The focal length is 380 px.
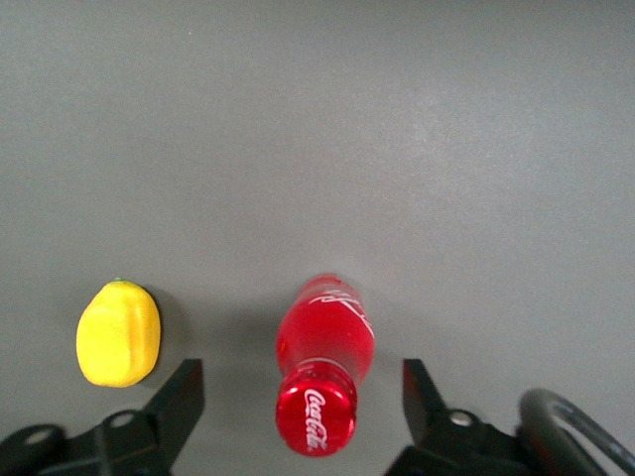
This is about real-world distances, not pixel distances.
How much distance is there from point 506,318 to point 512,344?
0.069ft

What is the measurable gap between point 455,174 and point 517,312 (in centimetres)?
11.9

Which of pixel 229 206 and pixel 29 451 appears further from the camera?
pixel 229 206

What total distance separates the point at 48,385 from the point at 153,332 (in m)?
0.112

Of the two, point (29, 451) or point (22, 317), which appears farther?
point (22, 317)

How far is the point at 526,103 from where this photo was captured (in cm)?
29.1

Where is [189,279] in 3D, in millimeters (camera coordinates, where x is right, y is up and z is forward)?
(-106, -32, 303)

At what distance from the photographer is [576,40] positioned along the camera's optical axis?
11.37 inches

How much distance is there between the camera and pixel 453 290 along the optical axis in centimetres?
29.7

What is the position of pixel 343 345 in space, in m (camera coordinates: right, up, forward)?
(0.009, -0.045, 0.160)

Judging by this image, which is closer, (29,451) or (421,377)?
(29,451)

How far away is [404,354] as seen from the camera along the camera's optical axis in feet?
0.984

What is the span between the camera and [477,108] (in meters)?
0.293

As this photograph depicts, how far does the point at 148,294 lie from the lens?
0.303 metres

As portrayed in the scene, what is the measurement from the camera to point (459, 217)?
295 mm

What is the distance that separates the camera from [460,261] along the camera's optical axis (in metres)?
0.296

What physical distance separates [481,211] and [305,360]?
0.212m

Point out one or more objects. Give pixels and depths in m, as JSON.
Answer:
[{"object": "coke bottle", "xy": [325, 357], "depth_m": 0.144}]
